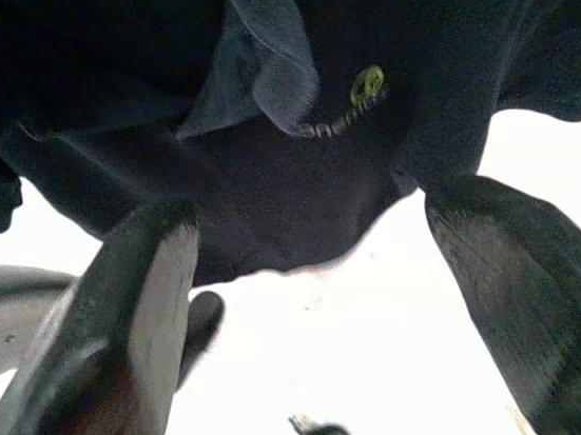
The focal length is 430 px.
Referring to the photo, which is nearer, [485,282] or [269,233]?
[485,282]

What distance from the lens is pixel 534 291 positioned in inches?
2.67

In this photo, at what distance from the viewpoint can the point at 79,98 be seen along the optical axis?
6.33 inches

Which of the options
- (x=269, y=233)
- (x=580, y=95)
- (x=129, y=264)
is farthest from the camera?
(x=269, y=233)

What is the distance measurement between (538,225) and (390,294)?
2.057ft

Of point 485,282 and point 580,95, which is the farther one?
point 580,95

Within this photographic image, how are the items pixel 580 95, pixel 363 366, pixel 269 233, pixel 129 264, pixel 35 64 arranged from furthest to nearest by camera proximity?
pixel 363 366, pixel 269 233, pixel 580 95, pixel 35 64, pixel 129 264

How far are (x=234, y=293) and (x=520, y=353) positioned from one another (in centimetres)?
67.3

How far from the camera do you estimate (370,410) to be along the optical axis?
63.0cm

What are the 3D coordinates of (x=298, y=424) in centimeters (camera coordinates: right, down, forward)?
(1.2, 30.9, 64.2)

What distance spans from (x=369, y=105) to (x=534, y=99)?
0.302ft

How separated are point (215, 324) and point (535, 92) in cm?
50.6

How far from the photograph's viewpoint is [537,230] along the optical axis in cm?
6.9

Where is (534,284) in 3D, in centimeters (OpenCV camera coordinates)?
(3.8, 1.0, 6.8)

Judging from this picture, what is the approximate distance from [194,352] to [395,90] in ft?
1.639

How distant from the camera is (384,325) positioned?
2.171ft

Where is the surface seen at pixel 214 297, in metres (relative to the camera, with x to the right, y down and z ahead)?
(-0.113, 0.118, 0.628)

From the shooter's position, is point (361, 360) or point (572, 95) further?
point (361, 360)

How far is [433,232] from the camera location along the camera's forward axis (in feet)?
0.337

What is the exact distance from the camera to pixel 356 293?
68.5cm

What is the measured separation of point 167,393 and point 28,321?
0.292 m

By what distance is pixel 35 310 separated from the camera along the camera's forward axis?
308mm

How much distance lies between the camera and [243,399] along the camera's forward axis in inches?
26.49
